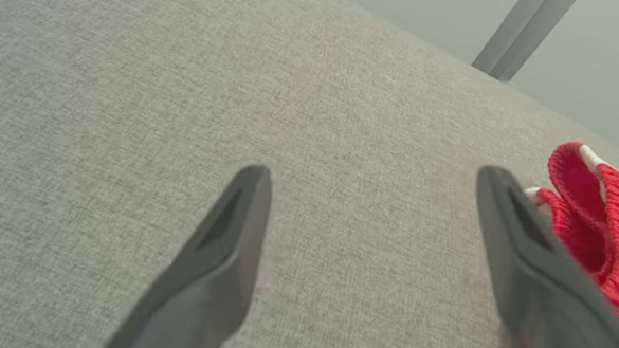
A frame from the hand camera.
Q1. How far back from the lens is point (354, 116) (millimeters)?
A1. That's 269 millimeters.

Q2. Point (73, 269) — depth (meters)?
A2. Approximately 0.162 meters.

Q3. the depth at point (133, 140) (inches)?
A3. That's 7.9 inches.

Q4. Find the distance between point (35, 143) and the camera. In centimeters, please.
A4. Depth: 18.5 centimeters.

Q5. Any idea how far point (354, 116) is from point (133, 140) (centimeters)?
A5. Roughly 11.3 centimeters.

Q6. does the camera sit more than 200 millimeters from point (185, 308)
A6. No

